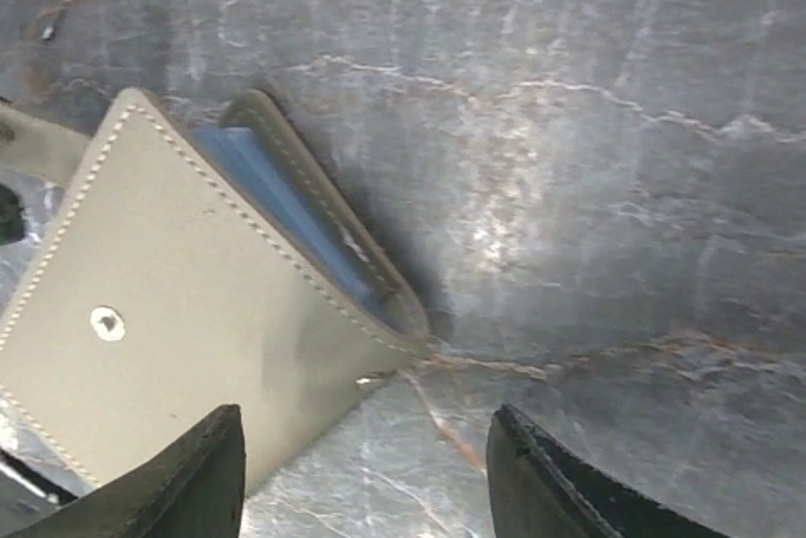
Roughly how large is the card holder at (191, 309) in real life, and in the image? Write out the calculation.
Actual size ≈ 8.0 cm
Edges: (75, 172), (299, 450)
Size in the image = √((299 − 75)² + (450 − 172)²) = 357 px
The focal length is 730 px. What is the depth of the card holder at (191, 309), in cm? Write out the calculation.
Depth = focal length × actual size / size in the image = 730 × 8.0 / 357 = 16.4 cm
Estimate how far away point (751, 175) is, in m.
0.123
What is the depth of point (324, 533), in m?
0.197
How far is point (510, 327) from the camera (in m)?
0.153
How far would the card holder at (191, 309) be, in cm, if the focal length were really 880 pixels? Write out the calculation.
Depth = focal length × actual size / size in the image = 880 × 8.0 / 357 = 19.7 cm
